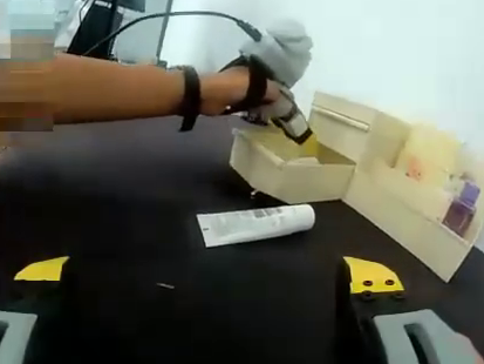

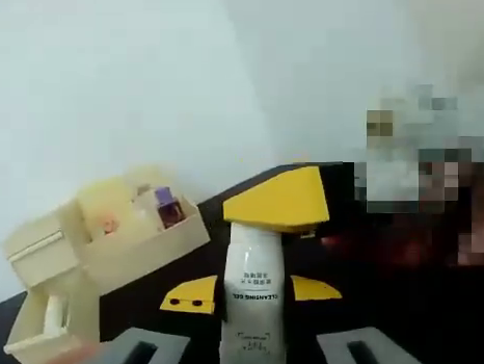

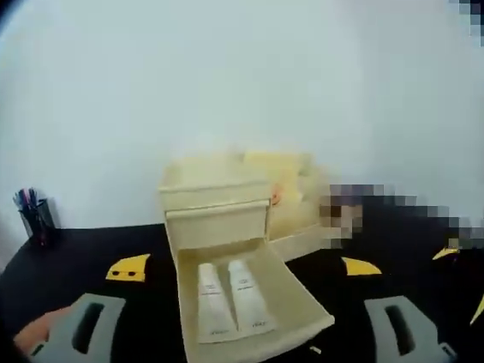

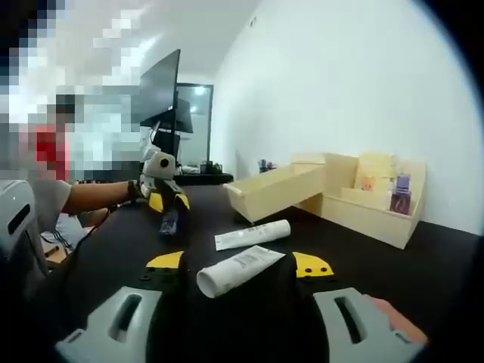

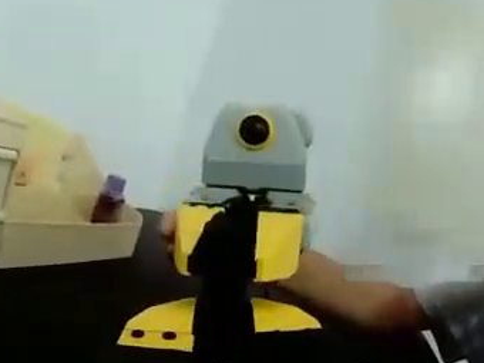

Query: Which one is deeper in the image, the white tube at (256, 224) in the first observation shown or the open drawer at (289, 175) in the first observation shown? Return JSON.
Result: {"result": "open drawer"}
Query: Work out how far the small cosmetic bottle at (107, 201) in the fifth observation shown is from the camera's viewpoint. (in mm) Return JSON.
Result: {"result_mm": 375}
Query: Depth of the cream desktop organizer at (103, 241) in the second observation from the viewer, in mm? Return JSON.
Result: {"result_mm": 318}
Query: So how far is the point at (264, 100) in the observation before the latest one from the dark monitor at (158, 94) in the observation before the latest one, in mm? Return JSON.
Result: {"result_mm": 658}
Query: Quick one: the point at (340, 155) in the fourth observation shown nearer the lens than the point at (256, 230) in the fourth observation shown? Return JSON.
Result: {"result": false}
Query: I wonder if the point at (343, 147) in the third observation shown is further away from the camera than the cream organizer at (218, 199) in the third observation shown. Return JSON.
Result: {"result": true}
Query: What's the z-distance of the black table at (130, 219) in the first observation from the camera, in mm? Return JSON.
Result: {"result_mm": 202}
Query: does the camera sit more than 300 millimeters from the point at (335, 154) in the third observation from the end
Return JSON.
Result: {"result": true}
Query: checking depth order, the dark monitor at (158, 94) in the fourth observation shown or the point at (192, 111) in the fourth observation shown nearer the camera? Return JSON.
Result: {"result": "dark monitor at (158, 94) in the fourth observation shown"}
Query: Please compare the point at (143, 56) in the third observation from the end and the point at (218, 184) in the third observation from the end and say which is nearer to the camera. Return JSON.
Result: {"result": "point at (218, 184) in the third observation from the end"}
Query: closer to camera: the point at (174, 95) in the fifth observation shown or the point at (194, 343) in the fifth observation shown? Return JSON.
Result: {"result": "point at (194, 343) in the fifth observation shown"}
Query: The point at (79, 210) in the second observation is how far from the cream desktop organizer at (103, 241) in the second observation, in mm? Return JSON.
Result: {"result_mm": 96}
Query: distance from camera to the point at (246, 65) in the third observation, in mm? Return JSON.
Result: {"result_mm": 368}
